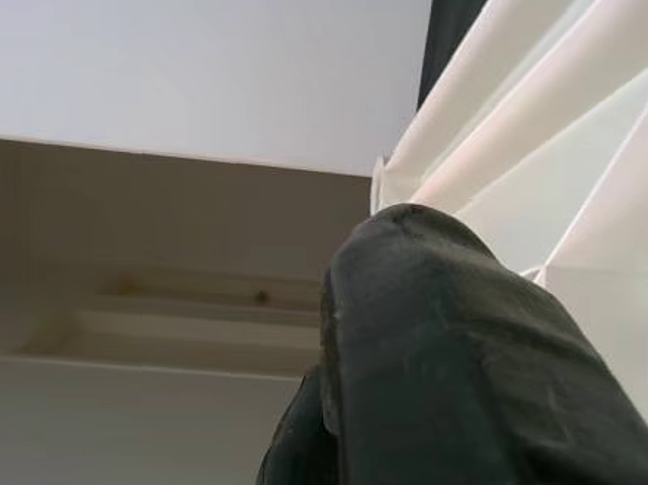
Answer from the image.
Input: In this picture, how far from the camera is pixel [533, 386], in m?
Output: 0.064 m
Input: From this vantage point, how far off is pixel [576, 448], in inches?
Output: 2.4 in
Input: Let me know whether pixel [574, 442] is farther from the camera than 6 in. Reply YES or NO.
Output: NO
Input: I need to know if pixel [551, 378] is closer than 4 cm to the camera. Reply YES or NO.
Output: NO
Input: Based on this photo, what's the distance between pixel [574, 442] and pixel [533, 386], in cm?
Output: 0.7 cm
